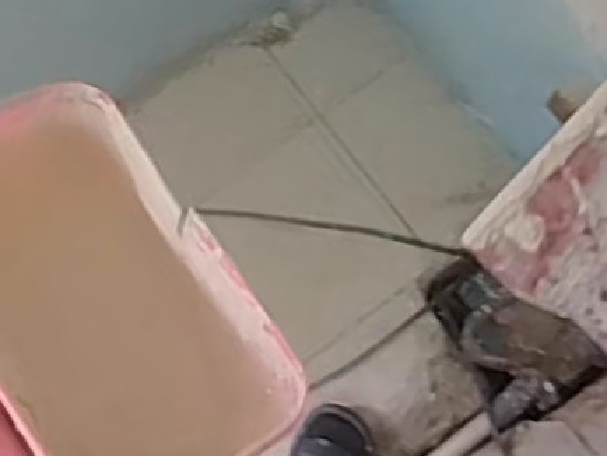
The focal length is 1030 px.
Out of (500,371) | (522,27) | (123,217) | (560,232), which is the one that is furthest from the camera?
(500,371)

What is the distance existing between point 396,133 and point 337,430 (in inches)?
18.40

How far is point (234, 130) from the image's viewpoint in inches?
62.42

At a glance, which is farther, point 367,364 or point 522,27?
point 367,364

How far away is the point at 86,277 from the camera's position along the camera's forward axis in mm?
485

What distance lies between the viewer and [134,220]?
0.483 m

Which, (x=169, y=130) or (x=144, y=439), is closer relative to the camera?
(x=144, y=439)

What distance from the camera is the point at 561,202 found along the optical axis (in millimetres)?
438

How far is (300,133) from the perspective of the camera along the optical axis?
1.604 meters

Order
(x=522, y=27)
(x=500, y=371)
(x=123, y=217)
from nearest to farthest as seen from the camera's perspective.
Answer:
(x=123, y=217) → (x=522, y=27) → (x=500, y=371)

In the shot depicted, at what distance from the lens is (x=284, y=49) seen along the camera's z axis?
1.680 m

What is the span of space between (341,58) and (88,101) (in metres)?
1.234

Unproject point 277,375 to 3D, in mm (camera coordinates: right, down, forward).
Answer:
(-11, 62, 434)

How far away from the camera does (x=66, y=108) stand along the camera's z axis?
0.465 metres

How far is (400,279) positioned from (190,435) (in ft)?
3.531

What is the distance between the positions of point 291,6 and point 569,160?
1258 millimetres

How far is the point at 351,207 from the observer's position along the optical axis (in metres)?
1.549

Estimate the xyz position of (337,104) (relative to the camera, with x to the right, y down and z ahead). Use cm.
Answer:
(5.5, -19.6, 163.8)

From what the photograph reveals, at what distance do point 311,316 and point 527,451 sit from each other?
374 mm

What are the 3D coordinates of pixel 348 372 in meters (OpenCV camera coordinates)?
(0.067, 0.214, 1.513)

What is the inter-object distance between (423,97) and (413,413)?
0.499 meters

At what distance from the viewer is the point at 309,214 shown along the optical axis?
1551mm

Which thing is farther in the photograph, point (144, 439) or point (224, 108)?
point (224, 108)
